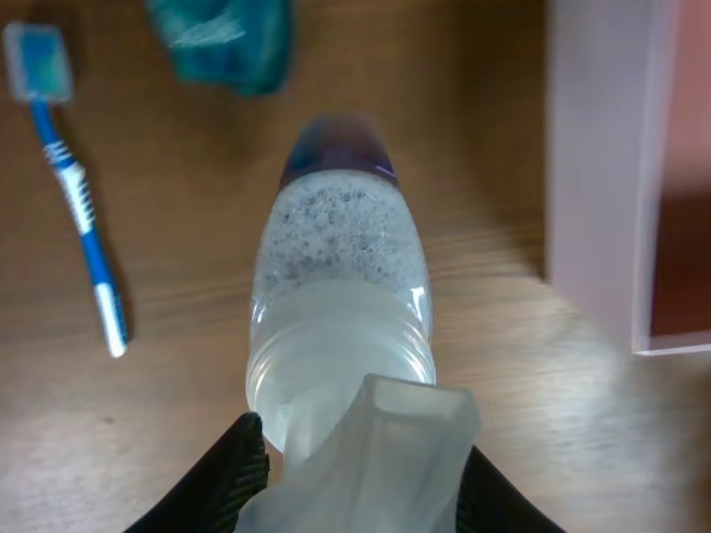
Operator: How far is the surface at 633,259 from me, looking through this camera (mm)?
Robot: 213 millimeters
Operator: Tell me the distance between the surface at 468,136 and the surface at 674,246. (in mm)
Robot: 152 millimeters
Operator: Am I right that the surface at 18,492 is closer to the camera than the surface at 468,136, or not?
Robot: no
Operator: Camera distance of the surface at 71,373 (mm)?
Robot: 305 millimeters
